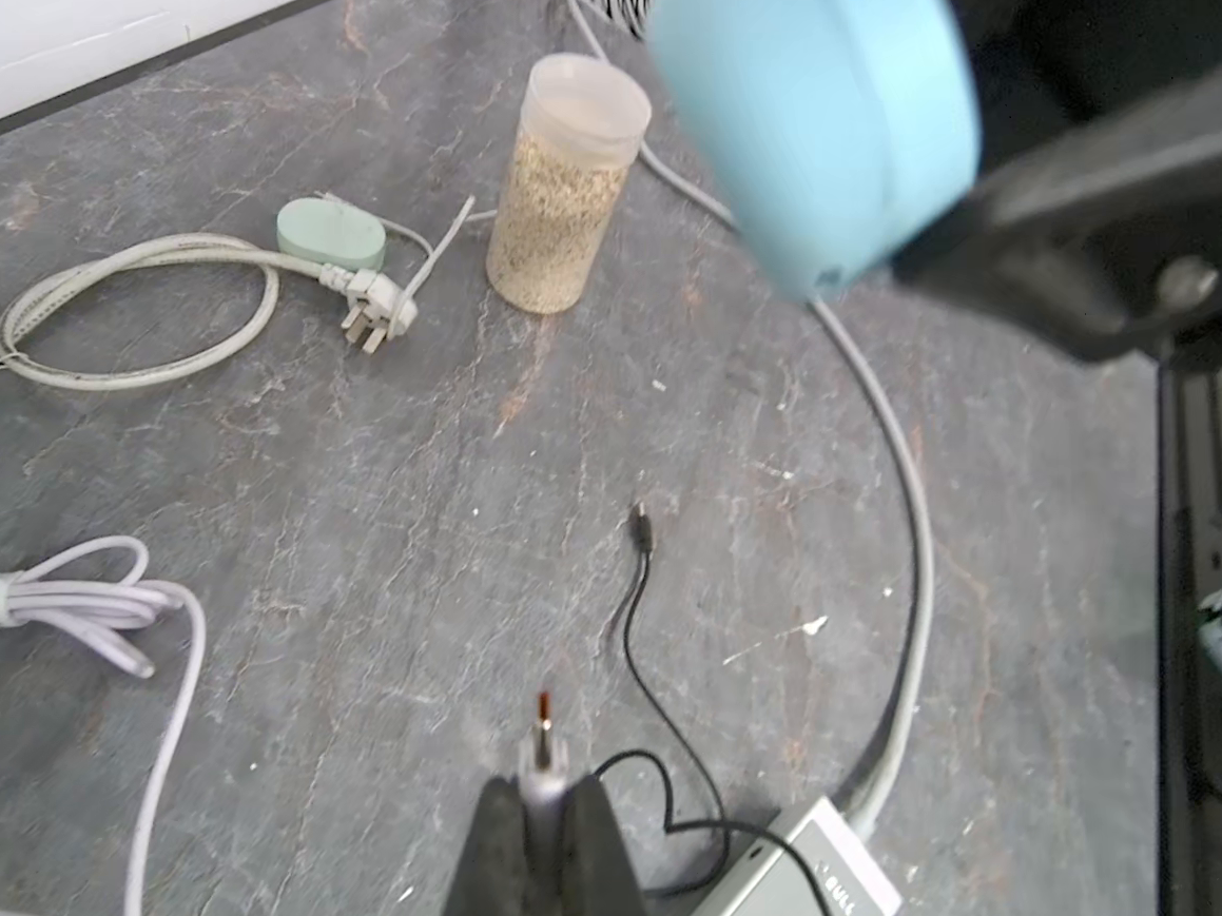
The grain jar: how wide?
61 mm

